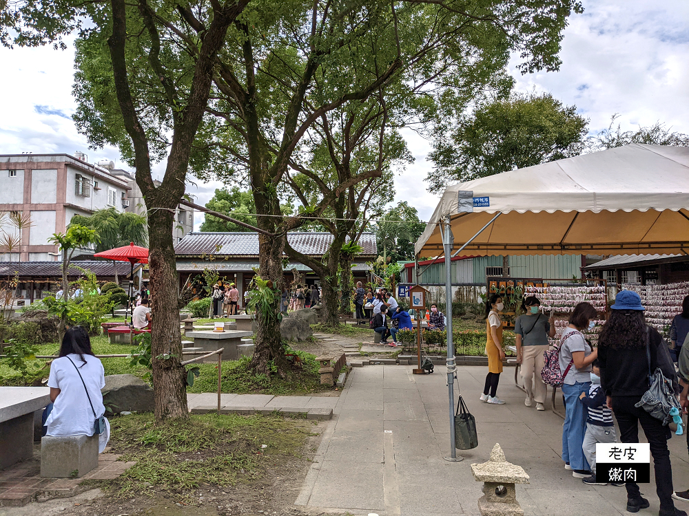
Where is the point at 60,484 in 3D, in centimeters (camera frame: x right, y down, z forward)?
(-258, 205, 425)

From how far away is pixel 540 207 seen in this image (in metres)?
5.34

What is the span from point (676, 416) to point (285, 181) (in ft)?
52.7

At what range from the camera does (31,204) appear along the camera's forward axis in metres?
34.1

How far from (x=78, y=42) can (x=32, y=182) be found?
3068 cm

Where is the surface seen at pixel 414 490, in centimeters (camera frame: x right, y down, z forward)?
(66, 220, 443)

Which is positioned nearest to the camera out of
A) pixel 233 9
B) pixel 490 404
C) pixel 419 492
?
pixel 419 492

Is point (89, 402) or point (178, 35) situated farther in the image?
point (178, 35)

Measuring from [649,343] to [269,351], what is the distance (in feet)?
21.5

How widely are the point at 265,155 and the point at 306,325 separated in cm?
647

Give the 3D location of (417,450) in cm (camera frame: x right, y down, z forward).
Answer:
(87, 228, 553)

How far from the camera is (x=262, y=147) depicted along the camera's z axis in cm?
998

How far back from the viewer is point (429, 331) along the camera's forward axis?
13359 mm

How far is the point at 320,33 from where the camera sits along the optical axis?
929 cm

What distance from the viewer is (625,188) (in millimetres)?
5309

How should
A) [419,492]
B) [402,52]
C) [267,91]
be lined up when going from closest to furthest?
[419,492], [402,52], [267,91]

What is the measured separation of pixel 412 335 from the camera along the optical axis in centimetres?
1305

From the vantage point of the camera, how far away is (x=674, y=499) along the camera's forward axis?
4082mm

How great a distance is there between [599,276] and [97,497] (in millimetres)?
18204

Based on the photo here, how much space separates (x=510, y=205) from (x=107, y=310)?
31.2 feet

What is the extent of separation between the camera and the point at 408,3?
9.91 m

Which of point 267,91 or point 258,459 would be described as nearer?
point 258,459

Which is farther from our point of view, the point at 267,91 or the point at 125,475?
the point at 267,91
